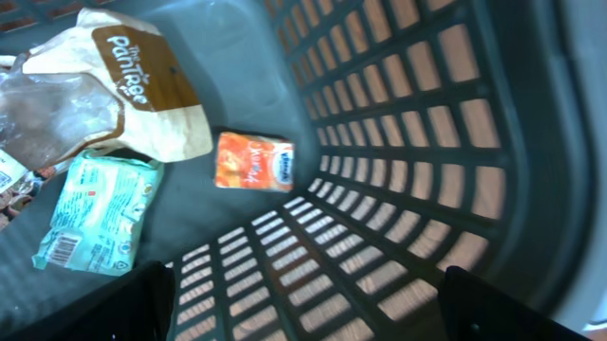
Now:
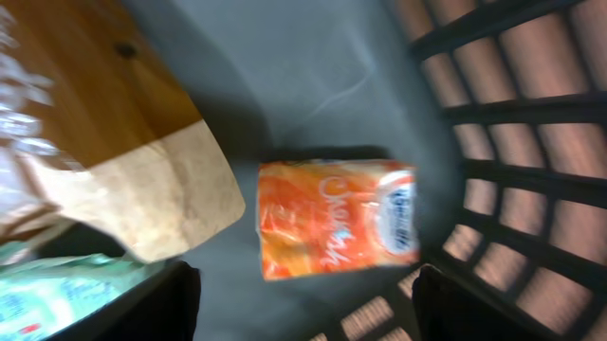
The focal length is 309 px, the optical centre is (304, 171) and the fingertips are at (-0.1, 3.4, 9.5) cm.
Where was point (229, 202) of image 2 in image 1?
[206, 143]
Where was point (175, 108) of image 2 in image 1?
[190, 97]
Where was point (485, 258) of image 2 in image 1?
[332, 194]
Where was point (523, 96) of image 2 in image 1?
[343, 111]
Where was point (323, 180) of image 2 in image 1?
[250, 141]
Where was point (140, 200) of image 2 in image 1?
[172, 130]
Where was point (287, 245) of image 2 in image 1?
[229, 170]
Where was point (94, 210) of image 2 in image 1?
[150, 132]
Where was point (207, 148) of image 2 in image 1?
[200, 116]
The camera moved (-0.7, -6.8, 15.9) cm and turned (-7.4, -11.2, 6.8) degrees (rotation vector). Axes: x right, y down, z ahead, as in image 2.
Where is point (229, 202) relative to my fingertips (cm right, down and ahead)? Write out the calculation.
Same point in image 1: (206, 143)
Lens distortion: small
Without the rotation = (206, 143) rotated by (7.4, 11.2, -6.8) degrees = (263, 112)
Shift in y = 112 − 202 = -90 px
Pixels from centre = 112 − 171 = -59 px
Depth = (focal length × move down − pixels from centre × move ahead) / shift = (309 × (-6.8) − (-59) × 15.9) / (-90) = (-2101.2 − (-938.1)) / (-90) = -1163.1 / (-90) = 12.9 cm
Right of the camera = (x − centre x) × depth / focal length = (229 − 304) × 12.9 / 309 = -3.1 cm
Down from the camera = (y − centre y) × depth / focal length = (202 − 171) × 12.9 / 309 = 1.3 cm
Offset = (right, down, depth) − fingertips = (-3.1, 1.3, 12.9) − (-0.1, 3.4, 9.5) = (-3.0, -2.1, 3.4) cm
Is that point where the fingertips would close? no
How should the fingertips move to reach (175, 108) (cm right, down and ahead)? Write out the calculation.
Same point in image 1: (190, 97)
Lens distortion: small
Without the rotation = (190, 97) rotated by (7.4, 11.2, -6.8) degrees = (242, 69)
Shift in x = 242 − 175 = 67 px
Pixels from centre = 242 − 304 = -62 px
Depth = (focal length × move right − pixels from centre × move ahead) / shift = (309 × (-0.7) − (-62) × 15.9) / 67 = (-216.3 − (-985.8)) / 67 = 769.5 / 67 = 11.5 cm
Right of the camera = (x − centre x) × depth / focal length = (175 − 304) × 11.5 / 309 = -4.8 cm
Down from the camera = (y − centre y) × depth / focal length = (108 − 171) × 11.5 / 309 = -2.3 cm
Offset = (right, down, depth) − fingertips = (-4.8, -2.3, 11.5) − (-0.1, 3.4, 9.5) = (-4.7, -5.7, 2.0) cm
Is that point where the fingertips would close? no
